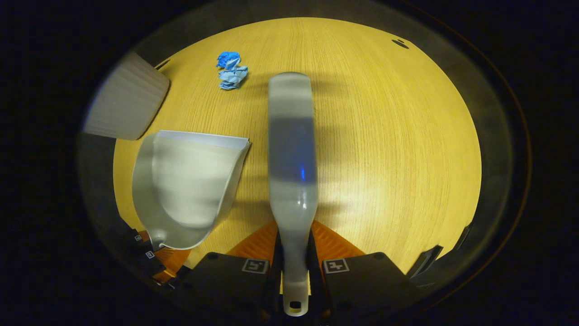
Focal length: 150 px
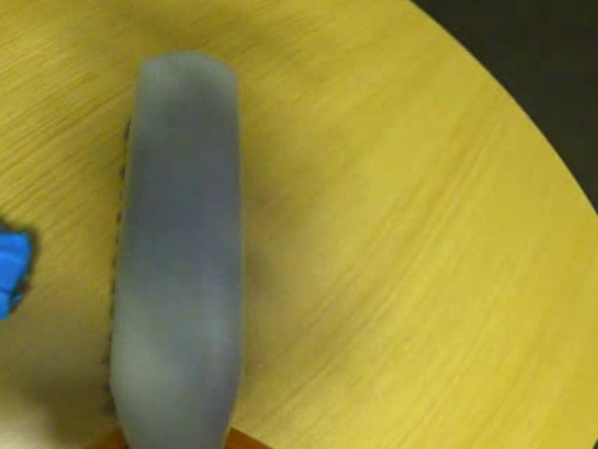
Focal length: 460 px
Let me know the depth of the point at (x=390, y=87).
22.4 centimetres
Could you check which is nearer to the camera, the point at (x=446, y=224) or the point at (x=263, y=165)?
the point at (x=263, y=165)
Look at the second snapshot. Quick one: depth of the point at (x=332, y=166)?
19.5 centimetres
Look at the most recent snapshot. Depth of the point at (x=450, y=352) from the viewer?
20.1 centimetres
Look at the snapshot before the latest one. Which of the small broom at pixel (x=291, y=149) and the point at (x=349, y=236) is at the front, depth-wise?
the small broom at pixel (x=291, y=149)
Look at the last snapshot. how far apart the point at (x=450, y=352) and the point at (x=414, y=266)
5.0 centimetres
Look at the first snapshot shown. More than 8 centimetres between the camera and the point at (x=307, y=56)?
yes
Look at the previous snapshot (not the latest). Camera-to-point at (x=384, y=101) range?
14.8 centimetres
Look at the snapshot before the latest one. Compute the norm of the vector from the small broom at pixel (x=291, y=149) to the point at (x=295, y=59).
17.8 centimetres
